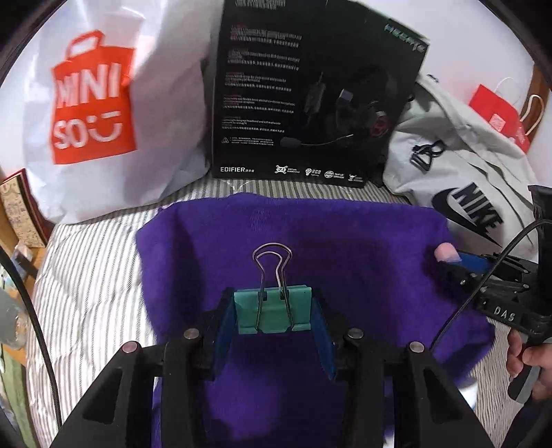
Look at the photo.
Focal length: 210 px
> Estimate the true distance between the purple towel near (x=345, y=248) and the black headset box near (x=311, y=93). Answer in a sentence.
Measured point to point, the purple towel near (x=345, y=248) and the black headset box near (x=311, y=93) are 160 millimeters apart.
> Quick one: depth of the green binder clip near (x=273, y=310)? Answer in a sentence.
The camera sees the green binder clip near (x=273, y=310) at a depth of 109 millimeters.
> Find the real distance, not the image one, between pixel (x=315, y=326) and the green binder clip near (x=273, y=310). Answer in a sentence.
The green binder clip near (x=273, y=310) lies at a distance from pixel (x=315, y=326) of about 24 millimeters.
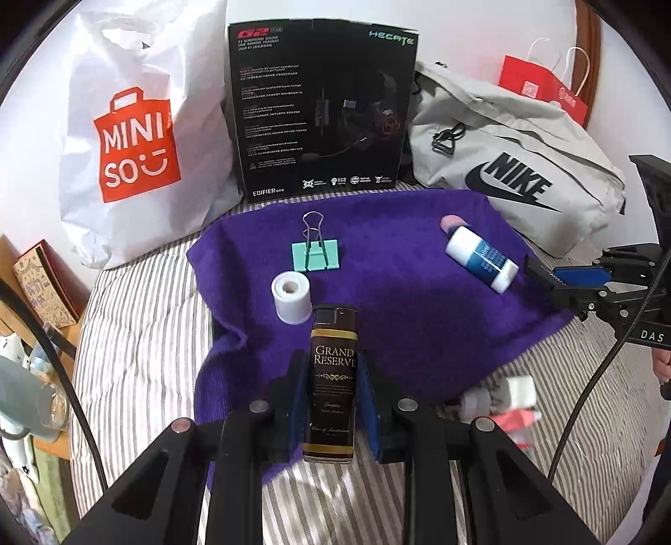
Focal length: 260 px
> Estimate the true distance between the white cylinder near (x=291, y=297) and the white Miniso bag near (x=134, y=138). Answer in a sentence.
Measured point to point, the white cylinder near (x=291, y=297) and the white Miniso bag near (x=134, y=138) are 197 millimeters apart.
> Quick one: depth of the white cylinder near (x=291, y=297)? Answer in a sentence.
The camera sees the white cylinder near (x=291, y=297) at a depth of 185 millimeters.
> Find the real distance, not the image one, between pixel (x=173, y=211) and the purple towel near (x=399, y=285). Answer in a sentence.
The purple towel near (x=399, y=285) lies at a distance from pixel (x=173, y=211) of about 238 millimeters.
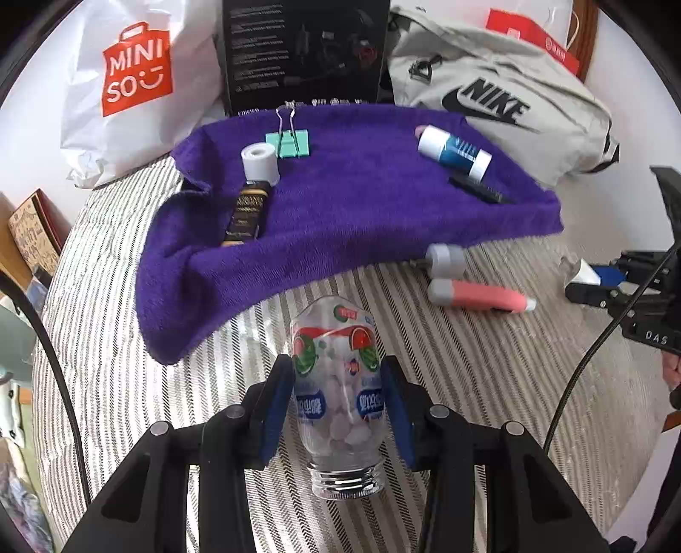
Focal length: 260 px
> Estimate the true distance between the blue-and-white bottle near (x=453, y=153) and the white tape roll near (x=258, y=163). Answer in a sentence.
Measured point to point, the blue-and-white bottle near (x=453, y=153) and the white tape roll near (x=258, y=163) are 186 millimeters apart.
> Quick one: depth of the dark tube near (x=247, y=213)? Answer in a sentence.
The camera sees the dark tube near (x=247, y=213) at a depth of 170 millimeters.
> Find the real distance, not the image one, between pixel (x=459, y=100) and the purple towel near (x=341, y=213). Answer in a sentence.
The purple towel near (x=341, y=213) lies at a distance from pixel (x=459, y=100) of about 269 millimeters.
